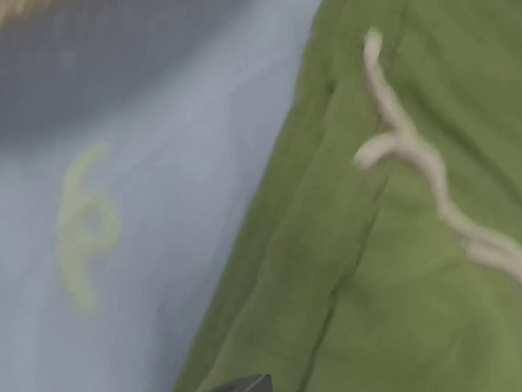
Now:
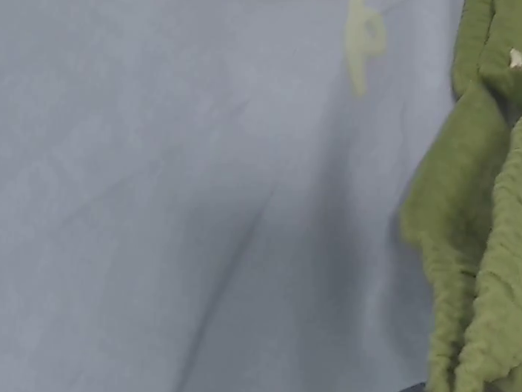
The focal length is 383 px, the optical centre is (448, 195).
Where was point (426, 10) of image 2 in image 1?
[189, 153]
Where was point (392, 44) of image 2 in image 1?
[131, 225]
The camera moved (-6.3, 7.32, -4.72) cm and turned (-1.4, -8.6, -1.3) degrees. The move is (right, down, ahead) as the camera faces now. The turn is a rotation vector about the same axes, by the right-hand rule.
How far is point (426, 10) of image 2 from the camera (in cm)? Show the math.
Match in image 1: (189, 153)
Lens distortion: too large to triangulate
Estimated depth ≈ 18.2 cm
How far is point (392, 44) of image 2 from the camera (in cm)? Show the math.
Match in image 1: (131, 225)
Lens distortion: too large to triangulate
Estimated depth ≈ 16.6 cm
